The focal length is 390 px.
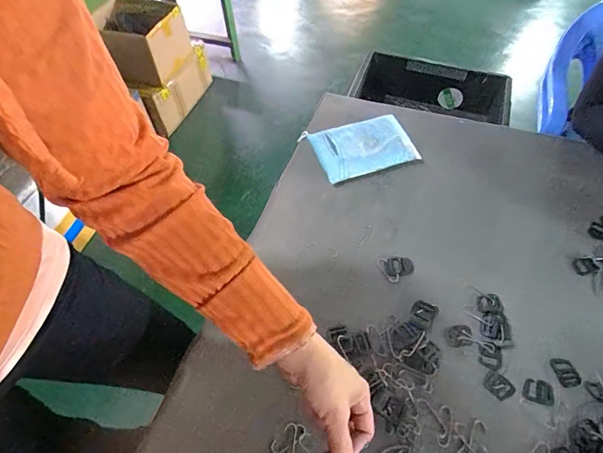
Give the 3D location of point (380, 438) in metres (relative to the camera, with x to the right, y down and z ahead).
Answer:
(0.088, 0.234, 0.433)

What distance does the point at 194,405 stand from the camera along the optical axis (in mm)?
460

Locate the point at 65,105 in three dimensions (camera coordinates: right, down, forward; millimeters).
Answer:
(-133, -68, 225)

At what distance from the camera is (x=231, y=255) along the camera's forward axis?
1.073ft

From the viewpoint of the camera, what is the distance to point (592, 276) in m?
0.552

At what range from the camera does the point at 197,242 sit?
1.032 ft

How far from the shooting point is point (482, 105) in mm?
1033

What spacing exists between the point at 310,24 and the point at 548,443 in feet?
8.431

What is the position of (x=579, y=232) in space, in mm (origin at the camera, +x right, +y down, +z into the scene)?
(433, 10, 601)

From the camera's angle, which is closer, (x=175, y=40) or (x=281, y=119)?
(x=175, y=40)

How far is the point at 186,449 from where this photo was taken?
1.428 ft

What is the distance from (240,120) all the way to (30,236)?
1495mm

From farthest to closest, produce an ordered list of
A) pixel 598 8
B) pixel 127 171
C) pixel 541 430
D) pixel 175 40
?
1. pixel 175 40
2. pixel 598 8
3. pixel 541 430
4. pixel 127 171

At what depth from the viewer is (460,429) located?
17.22 inches

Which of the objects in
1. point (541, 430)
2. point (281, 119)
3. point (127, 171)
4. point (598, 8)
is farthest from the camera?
point (281, 119)

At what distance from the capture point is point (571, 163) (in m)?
0.665

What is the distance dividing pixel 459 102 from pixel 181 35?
3.950 feet

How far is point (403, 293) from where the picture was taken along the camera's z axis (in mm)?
540

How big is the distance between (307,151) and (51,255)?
0.426 metres

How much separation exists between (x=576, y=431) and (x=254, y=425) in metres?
0.361

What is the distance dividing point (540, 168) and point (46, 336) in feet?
2.563

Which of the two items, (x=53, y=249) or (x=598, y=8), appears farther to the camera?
(x=598, y=8)

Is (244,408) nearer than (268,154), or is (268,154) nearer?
(244,408)
